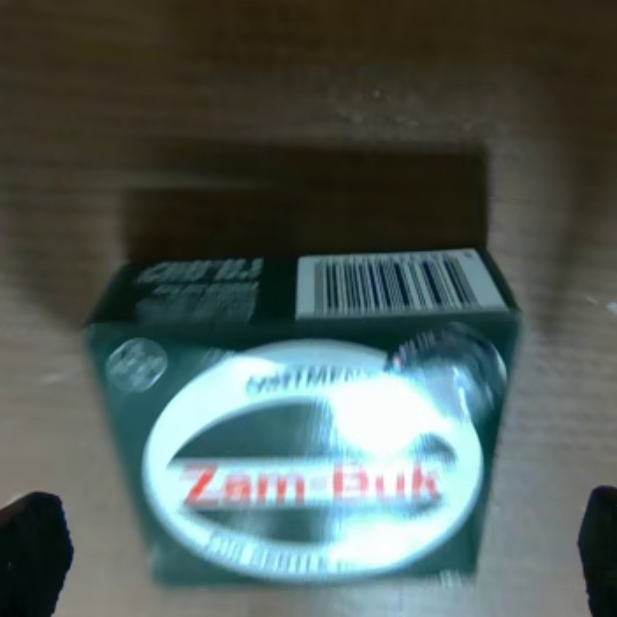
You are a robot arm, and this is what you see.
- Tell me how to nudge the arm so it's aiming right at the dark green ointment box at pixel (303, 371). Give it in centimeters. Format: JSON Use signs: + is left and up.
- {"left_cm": 0, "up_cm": 3}
